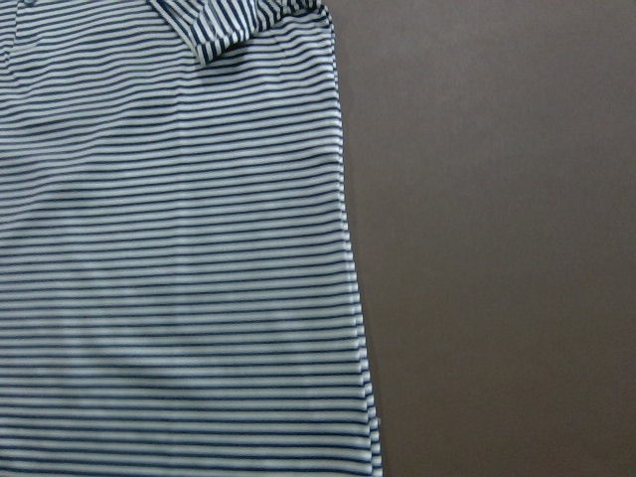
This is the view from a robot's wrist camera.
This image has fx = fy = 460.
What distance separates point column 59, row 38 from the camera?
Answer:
34.6 cm
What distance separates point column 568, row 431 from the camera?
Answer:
23.1 cm
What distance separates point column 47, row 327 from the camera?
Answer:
30.0 cm
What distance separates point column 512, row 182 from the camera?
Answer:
26.5 cm
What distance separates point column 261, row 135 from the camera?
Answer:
30.0 cm
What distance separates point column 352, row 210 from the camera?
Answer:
28.0 cm
